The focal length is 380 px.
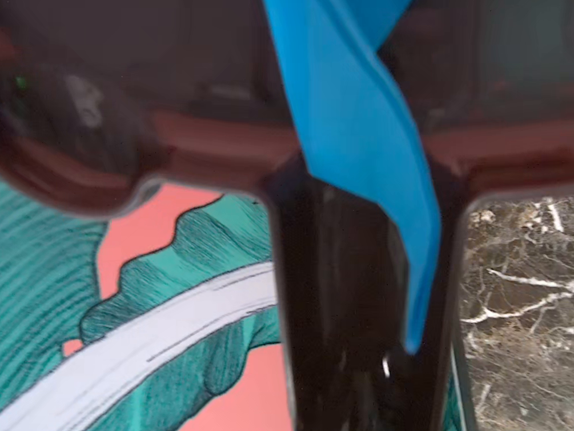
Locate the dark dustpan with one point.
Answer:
(66, 6)

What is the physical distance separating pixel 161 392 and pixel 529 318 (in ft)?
1.15

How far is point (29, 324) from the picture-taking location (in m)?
0.31

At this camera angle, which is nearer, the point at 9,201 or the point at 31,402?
the point at 31,402

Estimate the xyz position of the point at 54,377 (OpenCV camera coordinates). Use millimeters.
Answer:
(-161, 110, 307)

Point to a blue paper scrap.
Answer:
(344, 94)

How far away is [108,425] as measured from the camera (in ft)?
1.03

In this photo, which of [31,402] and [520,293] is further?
[520,293]

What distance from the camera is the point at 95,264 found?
33.4cm

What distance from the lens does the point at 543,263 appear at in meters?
0.34

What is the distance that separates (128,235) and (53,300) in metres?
0.07

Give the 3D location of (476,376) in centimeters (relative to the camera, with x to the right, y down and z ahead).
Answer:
(22.5, 17.9, 41.1)

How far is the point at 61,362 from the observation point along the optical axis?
1.018 feet

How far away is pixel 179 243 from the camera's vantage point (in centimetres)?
36.4

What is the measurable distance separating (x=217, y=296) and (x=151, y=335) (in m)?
0.06

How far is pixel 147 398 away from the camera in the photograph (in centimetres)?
32.8

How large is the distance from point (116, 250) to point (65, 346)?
74mm

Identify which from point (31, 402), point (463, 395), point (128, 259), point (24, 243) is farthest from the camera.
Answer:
point (463, 395)

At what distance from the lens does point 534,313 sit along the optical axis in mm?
347
